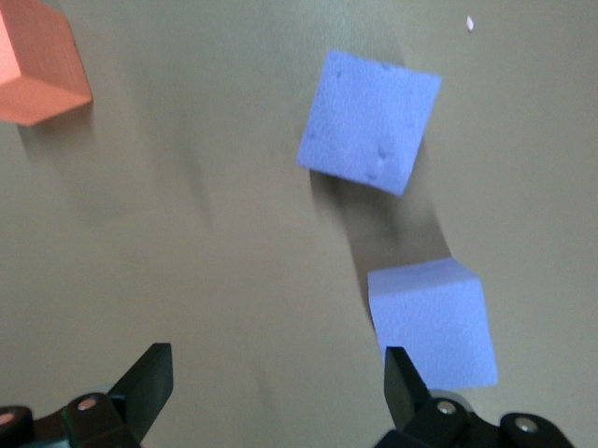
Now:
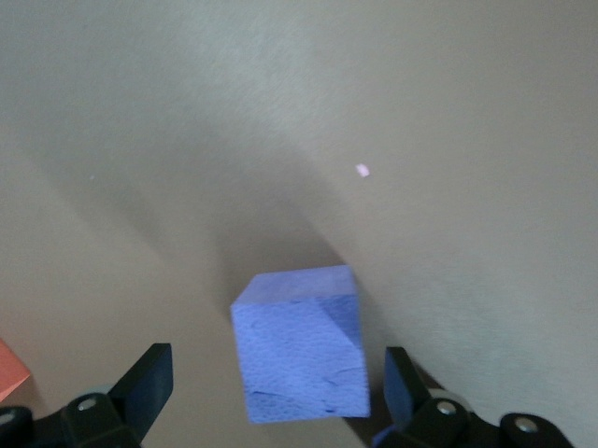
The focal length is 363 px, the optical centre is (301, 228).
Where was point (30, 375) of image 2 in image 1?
[91, 101]
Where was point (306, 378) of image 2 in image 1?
[363, 140]
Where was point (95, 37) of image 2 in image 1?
out of view
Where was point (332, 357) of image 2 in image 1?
[394, 129]
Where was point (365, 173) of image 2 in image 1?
[472, 25]
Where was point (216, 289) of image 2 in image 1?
[291, 83]
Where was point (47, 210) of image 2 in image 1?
out of view
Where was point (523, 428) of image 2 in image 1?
on the gripper
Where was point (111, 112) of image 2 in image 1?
out of view
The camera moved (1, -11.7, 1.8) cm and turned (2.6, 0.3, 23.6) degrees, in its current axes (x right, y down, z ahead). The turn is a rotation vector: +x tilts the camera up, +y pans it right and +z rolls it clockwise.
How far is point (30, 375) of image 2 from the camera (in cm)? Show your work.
In image 1: (91, 101)
Lens distortion: small
Without the rotation = (91, 101) rotated by (-2.6, -0.3, -23.6) degrees = (61, 212)
Shift in y = 212 - 375 = -163 px
Pixels from centre = 212 - 228 = -16 px
Depth = (focal length × move down - pixels from centre × move ahead) / shift = (363 × (-11.7) - (-16) × 1.8) / (-163) = (-4247.1 - (-28.8)) / (-163) = -4218.3 / (-163) = 25.9 cm
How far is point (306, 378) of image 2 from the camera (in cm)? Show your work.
In image 1: (363, 140)
Lens distortion: small
Without the rotation = (363, 140) rotated by (-2.6, -0.3, -23.6) degrees = (324, 140)
Shift in y = 140 - 378 = -238 px
Pixels from centre = 140 - 228 = -88 px
Depth = (focal length × move down - pixels from centre × move ahead) / shift = (363 × (-11.7) - (-88) × 1.8) / (-238) = (-4247.1 - (-158.4)) / (-238) = -4088.7 / (-238) = 17.2 cm
